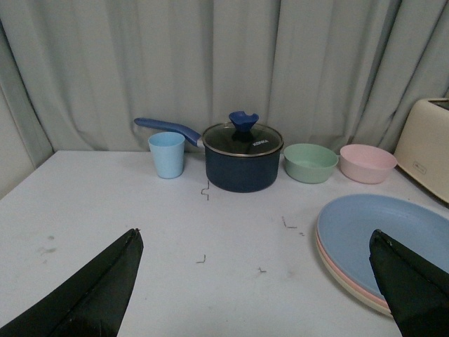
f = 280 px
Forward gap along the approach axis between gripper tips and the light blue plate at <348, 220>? Approximately 29.4 centimeters
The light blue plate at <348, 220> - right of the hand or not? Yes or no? Yes
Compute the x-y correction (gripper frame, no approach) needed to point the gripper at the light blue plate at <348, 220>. 20.4 centimeters to the right, 24.0 centimeters down
